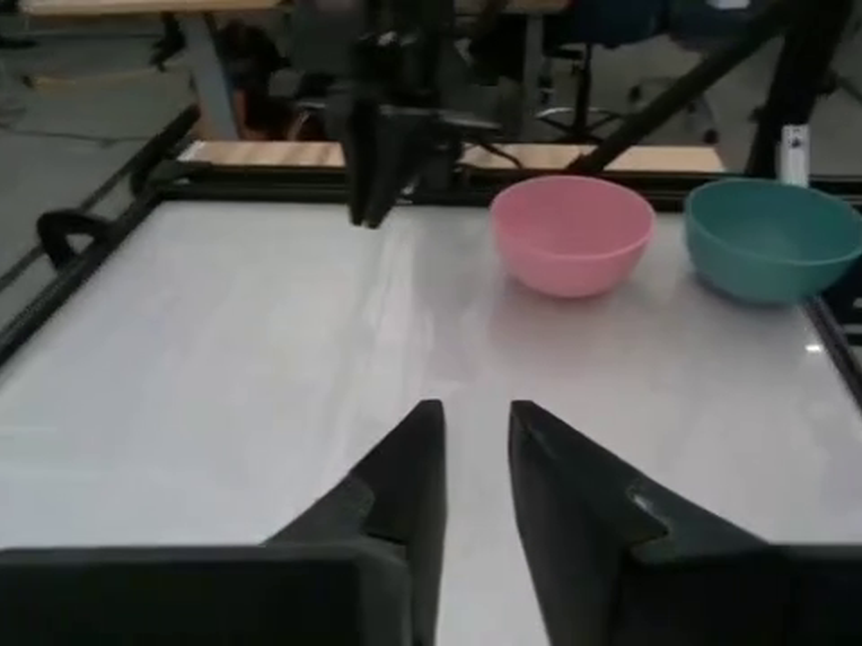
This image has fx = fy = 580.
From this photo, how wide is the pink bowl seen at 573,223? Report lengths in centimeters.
14.8 cm
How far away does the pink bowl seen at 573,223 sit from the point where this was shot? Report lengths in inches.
23.6 in
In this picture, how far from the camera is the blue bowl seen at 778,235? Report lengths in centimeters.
57.0 cm
